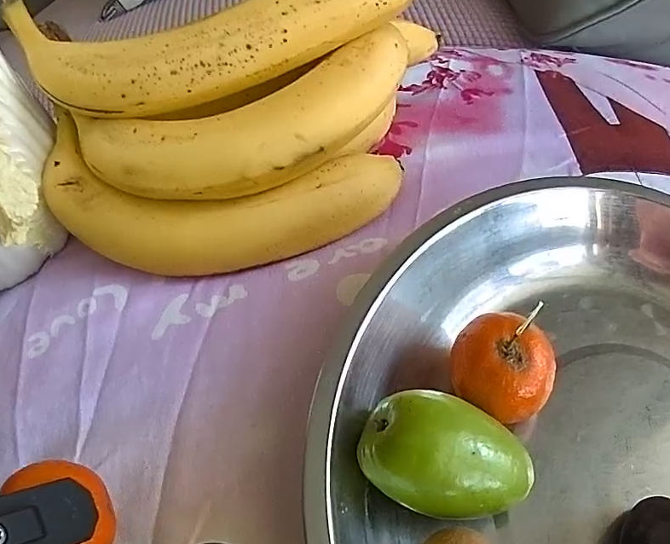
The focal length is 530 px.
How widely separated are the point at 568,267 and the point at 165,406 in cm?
17.2

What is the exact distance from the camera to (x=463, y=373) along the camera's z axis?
164 millimetres

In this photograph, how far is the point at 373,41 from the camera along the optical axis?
0.227 metres

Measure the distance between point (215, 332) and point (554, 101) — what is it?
0.251 m

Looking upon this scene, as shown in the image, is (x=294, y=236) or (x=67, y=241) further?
(x=67, y=241)

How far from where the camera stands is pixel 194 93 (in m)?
0.205

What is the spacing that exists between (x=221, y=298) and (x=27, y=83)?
138 mm

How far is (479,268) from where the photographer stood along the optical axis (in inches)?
7.72

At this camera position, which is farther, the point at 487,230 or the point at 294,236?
the point at 294,236

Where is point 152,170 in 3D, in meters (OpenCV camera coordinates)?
(-0.071, -0.044, 0.204)

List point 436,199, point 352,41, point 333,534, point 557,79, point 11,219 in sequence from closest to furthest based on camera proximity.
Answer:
point 333,534, point 11,219, point 352,41, point 436,199, point 557,79

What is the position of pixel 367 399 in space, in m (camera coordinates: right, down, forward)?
(0.011, 0.040, 0.162)

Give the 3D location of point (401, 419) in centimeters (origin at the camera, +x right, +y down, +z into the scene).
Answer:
(2.0, 4.0, 14.3)

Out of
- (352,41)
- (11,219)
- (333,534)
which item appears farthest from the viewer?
(352,41)

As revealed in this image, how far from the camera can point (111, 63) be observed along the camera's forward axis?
0.191m

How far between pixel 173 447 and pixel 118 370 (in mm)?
47

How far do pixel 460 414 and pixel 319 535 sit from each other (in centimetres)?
5.2

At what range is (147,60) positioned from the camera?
19.3cm

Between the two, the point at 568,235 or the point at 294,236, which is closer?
the point at 568,235

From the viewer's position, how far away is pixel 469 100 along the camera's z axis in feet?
1.000

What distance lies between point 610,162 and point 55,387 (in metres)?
0.302

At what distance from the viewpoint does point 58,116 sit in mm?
225

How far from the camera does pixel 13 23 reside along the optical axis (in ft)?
0.614
